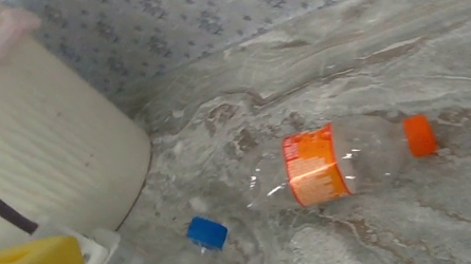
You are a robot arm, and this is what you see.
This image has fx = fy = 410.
### Bucketing x into two bins where bin 0 is the right half, which does the orange-capped bottle at (x=357, y=154) fall in, column 0 or column 1?
A) column 0
B) column 1
A)

### To push the orange-capped bottle at (x=357, y=154) off the farther of the photo's left and right edges, which side of it do I poke, right or left?
A) right
B) left
A)

